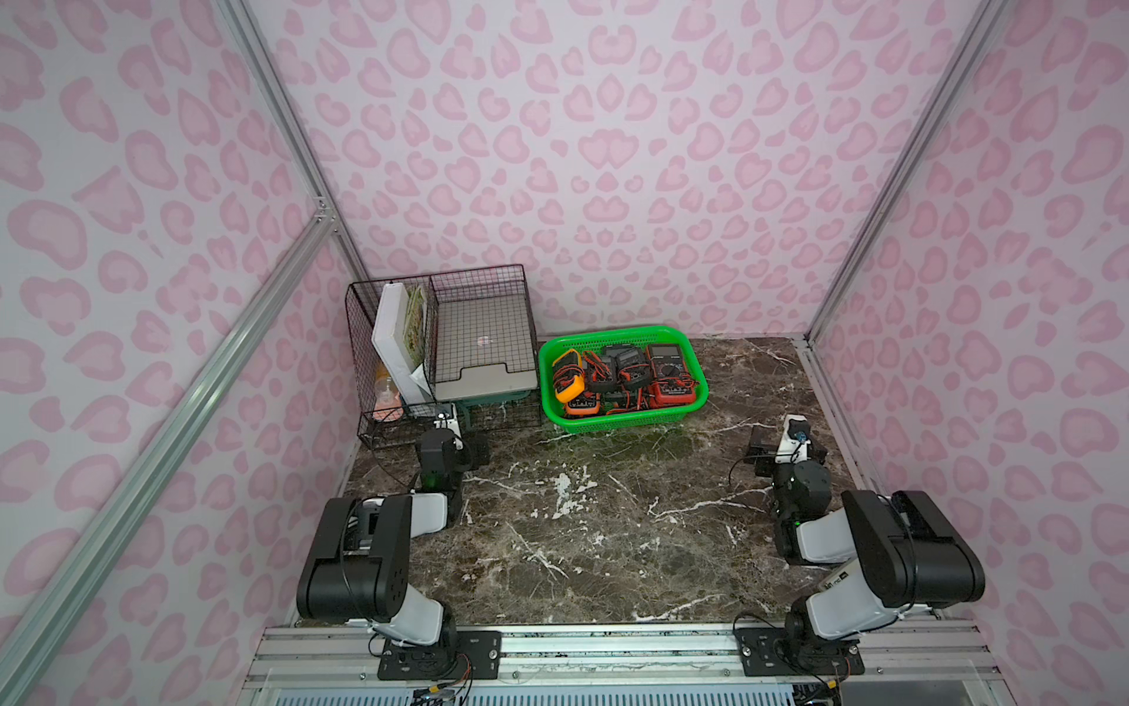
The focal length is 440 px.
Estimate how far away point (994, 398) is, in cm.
74.0
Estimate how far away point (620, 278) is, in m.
1.125
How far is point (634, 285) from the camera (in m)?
1.139
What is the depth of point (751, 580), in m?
0.827
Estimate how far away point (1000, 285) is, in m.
0.726
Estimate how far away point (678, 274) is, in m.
1.114
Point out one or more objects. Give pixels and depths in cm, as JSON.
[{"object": "small black multimeter", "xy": [603, 366], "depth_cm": 97.9}, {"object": "yellow Aneng multimeter", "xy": [568, 372], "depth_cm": 97.4}, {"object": "orange Victor multimeter", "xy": [587, 405], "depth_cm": 99.0}, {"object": "red Aneng large multimeter", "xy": [669, 382], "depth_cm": 99.4}, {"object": "green multimeter", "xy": [625, 367], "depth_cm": 100.3}, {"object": "green plastic basket", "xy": [592, 380], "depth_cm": 97.1}]
